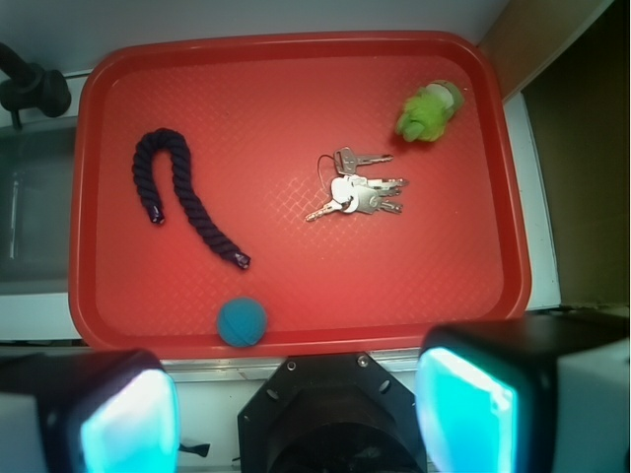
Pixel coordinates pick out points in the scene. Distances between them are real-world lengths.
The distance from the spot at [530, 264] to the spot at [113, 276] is 15.0 inches.
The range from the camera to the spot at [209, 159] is 12.1 inches.
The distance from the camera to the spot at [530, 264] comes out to 11.3 inches.
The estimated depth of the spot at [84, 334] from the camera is 10.8 inches.
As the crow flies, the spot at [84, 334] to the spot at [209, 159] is 7.6 inches.
